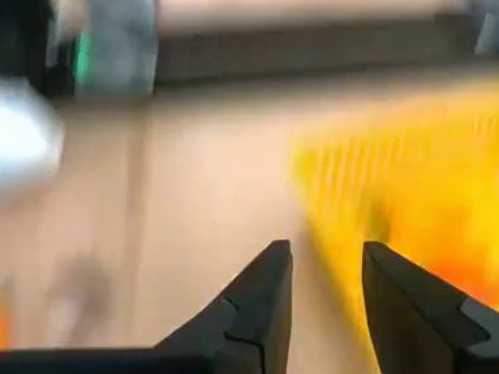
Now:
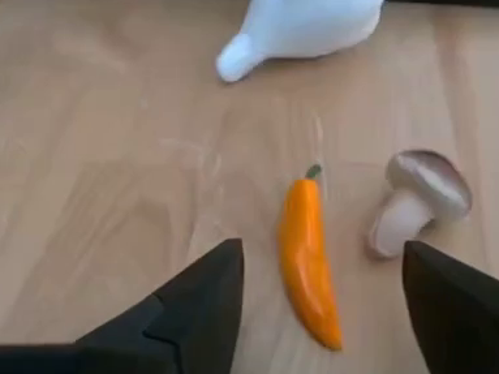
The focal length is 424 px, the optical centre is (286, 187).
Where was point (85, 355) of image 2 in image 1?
on the gripper
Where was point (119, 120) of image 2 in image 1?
out of view
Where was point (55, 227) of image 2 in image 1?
out of view
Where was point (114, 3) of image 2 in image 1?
out of view
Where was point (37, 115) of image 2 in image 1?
out of view
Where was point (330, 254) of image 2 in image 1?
hidden
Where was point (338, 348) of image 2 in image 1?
out of view
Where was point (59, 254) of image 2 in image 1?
out of view
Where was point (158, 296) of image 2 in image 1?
on the gripper
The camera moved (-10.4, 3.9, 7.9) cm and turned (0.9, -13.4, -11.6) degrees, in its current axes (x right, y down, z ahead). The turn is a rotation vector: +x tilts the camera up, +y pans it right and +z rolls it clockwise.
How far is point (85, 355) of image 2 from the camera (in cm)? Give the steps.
In image 1: it moves with the camera, so can't triangulate
Estimated depth ≈ 3.6 cm
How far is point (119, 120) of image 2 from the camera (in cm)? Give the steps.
In image 1: out of view, so can't triangulate
Estimated depth ≈ 17.2 cm
